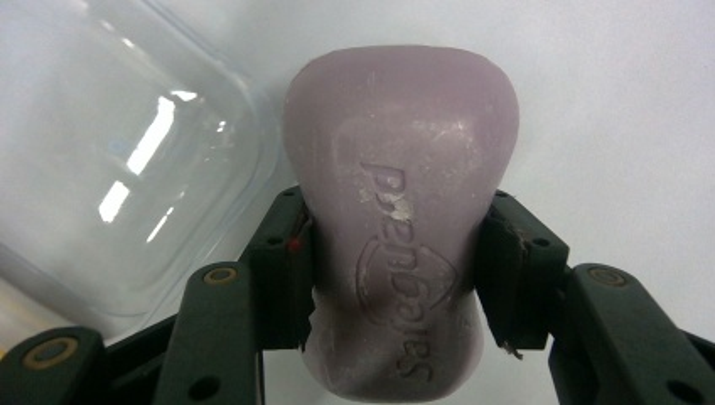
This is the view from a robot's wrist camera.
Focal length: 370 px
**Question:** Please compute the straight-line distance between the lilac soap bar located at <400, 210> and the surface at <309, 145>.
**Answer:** 2.0 cm.

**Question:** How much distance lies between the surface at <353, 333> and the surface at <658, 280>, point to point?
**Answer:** 11.5 cm.

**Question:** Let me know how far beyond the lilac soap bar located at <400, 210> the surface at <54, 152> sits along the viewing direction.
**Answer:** 5.0 cm.

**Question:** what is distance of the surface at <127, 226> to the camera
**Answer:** 12.0 cm.

